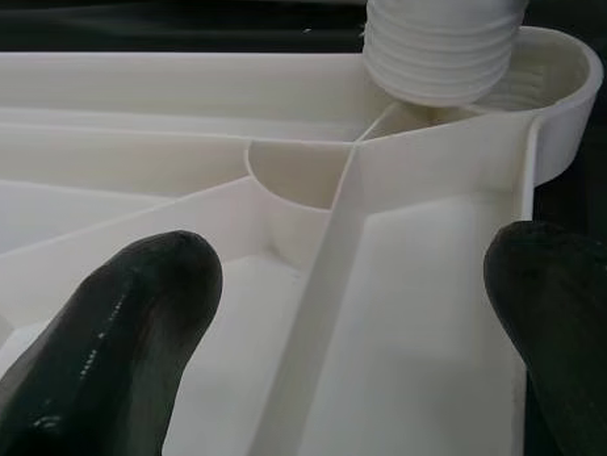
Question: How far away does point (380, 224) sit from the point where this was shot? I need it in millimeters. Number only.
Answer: 175

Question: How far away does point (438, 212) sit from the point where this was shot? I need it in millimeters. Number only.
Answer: 173

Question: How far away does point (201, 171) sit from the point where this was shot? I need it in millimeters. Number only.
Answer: 194

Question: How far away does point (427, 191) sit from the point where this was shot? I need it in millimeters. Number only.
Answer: 174

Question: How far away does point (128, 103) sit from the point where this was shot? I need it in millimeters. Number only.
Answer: 243

